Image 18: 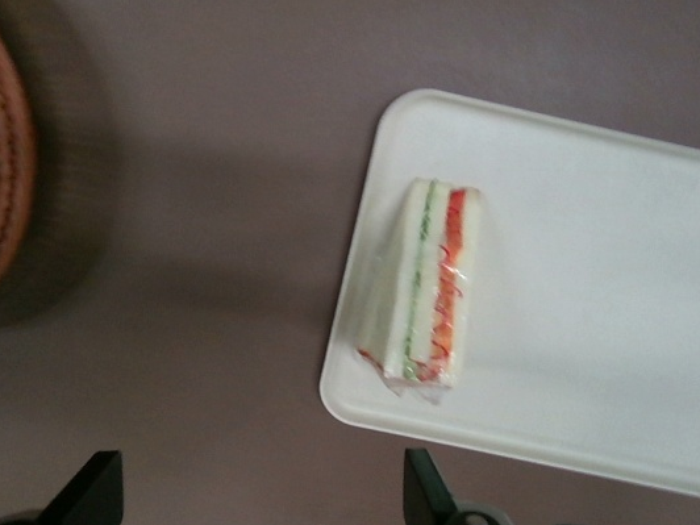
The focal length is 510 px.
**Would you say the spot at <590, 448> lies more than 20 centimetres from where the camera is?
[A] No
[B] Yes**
B

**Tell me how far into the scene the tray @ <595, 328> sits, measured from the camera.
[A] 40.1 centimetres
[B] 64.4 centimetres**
A

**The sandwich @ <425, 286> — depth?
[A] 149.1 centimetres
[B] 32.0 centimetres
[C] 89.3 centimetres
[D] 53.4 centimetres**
B

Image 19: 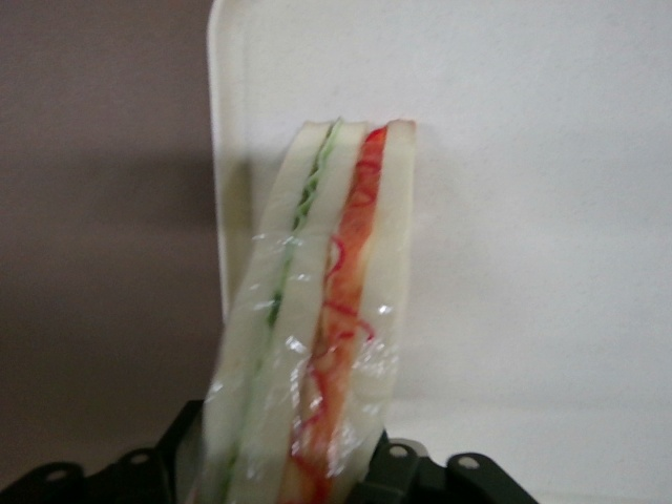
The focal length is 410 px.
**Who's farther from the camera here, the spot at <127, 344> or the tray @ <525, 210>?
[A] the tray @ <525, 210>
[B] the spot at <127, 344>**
B

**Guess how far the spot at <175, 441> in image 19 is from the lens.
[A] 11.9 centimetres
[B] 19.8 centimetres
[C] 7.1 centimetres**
A

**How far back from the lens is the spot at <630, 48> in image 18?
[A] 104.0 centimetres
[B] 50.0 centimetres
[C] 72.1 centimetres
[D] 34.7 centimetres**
D

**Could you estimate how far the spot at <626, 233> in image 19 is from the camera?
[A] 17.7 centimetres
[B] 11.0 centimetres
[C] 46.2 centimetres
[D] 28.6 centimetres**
A

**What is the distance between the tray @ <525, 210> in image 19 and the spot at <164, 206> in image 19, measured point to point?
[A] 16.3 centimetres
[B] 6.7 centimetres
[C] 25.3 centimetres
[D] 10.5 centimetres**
A

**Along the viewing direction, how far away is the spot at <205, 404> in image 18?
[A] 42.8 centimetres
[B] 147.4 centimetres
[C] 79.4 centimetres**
A

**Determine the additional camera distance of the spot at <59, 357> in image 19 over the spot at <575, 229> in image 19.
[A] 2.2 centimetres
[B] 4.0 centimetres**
B

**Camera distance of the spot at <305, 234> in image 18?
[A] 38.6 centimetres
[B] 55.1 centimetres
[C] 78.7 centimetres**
A

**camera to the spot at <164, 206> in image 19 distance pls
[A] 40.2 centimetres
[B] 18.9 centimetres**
B

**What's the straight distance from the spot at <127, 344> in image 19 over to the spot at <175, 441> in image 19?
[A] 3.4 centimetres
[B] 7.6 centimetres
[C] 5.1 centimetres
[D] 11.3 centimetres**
D

